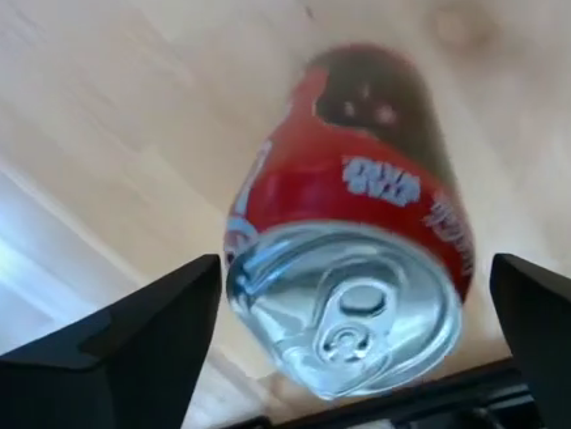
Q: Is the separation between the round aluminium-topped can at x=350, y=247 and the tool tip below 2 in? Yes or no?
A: Yes.
